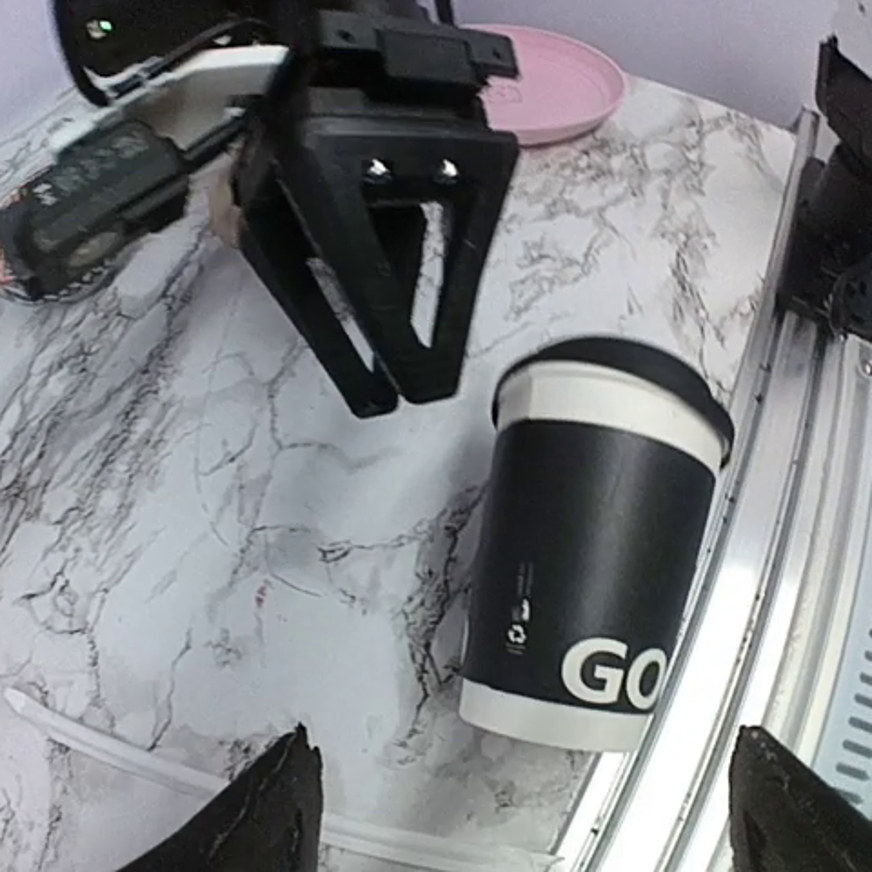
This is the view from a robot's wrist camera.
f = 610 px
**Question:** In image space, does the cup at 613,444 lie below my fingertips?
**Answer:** No.

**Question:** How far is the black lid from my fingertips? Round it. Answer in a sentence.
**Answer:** The black lid lies roughly 12 cm from the fingertips.

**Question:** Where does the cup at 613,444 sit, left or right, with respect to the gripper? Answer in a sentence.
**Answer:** The side of the gripper that the cup at 613,444 is on is the right.

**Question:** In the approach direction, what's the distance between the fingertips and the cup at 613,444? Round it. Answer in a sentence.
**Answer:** Counting only the direction the gripper points, the cup at 613,444 is ahead of the jaw tips by 9 cm.

